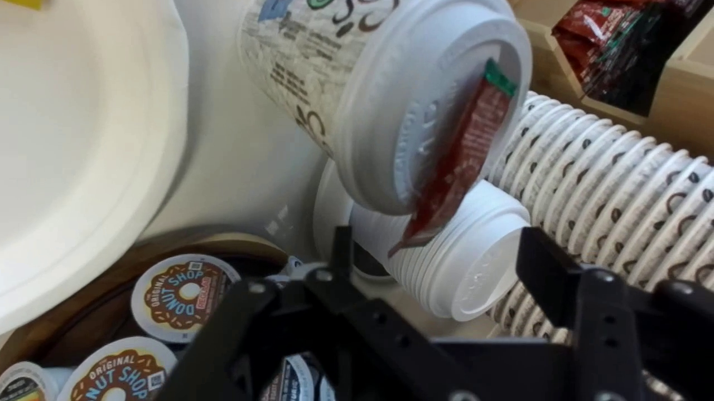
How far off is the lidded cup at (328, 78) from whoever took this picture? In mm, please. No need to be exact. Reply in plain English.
Looks like 144 mm.

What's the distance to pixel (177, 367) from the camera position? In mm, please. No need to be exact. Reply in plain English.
The camera is 85 mm from pixel (177, 367).

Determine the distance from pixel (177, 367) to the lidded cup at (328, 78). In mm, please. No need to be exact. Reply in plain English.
About 101 mm, straight-line.

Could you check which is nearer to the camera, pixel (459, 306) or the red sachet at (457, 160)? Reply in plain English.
It looks like the red sachet at (457, 160) is nearer.

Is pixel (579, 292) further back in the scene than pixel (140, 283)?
no

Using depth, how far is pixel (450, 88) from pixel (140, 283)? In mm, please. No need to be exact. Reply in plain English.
Estimated: 165 mm.

